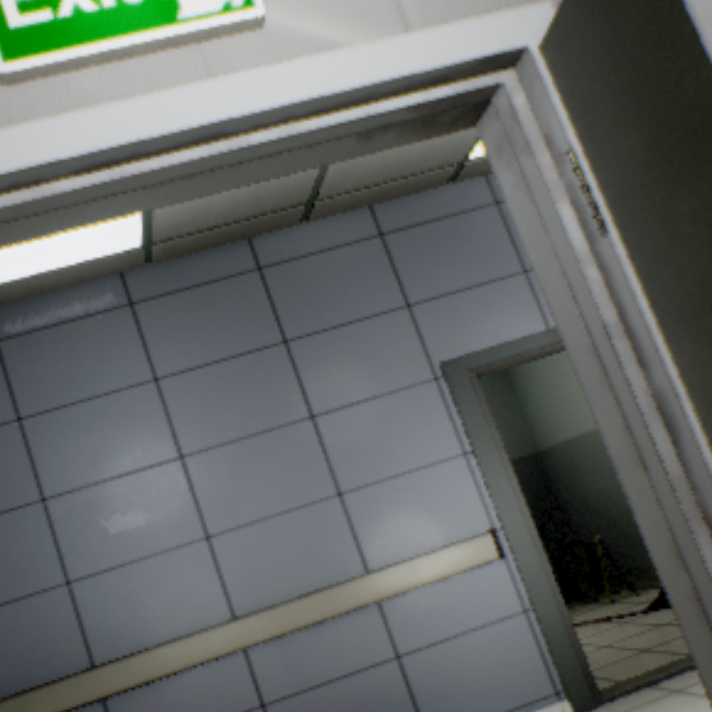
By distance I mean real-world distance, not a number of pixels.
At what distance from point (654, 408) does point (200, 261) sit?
3.70 metres

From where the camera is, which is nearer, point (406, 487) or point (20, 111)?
point (20, 111)

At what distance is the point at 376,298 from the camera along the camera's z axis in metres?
5.02

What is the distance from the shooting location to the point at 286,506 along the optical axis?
447 cm

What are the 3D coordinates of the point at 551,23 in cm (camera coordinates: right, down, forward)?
(32, -56, 152)

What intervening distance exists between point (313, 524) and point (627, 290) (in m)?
3.27

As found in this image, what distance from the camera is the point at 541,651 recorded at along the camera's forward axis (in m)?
4.58

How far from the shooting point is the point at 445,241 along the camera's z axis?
5.25 metres

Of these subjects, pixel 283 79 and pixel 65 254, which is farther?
pixel 65 254

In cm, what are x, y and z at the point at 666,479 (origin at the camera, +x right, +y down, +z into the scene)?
(53, 23, 146)

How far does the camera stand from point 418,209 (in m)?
5.28

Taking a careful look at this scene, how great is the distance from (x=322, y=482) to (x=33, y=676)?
1945 millimetres

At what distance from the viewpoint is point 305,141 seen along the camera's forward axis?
1522mm

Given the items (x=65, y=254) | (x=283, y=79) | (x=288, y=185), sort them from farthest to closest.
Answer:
(x=288, y=185)
(x=65, y=254)
(x=283, y=79)

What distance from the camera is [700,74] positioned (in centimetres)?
119

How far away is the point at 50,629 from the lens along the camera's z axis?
3.93 m

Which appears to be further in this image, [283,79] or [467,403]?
[467,403]

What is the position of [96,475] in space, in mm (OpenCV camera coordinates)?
(-1480, 686, 4255)

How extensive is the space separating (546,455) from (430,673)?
16.1 ft

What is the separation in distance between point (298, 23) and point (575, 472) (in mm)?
7629

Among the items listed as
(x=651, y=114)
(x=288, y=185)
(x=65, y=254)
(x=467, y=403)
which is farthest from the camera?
(x=467, y=403)

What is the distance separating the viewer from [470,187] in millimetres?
5415

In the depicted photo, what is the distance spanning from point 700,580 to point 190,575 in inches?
129
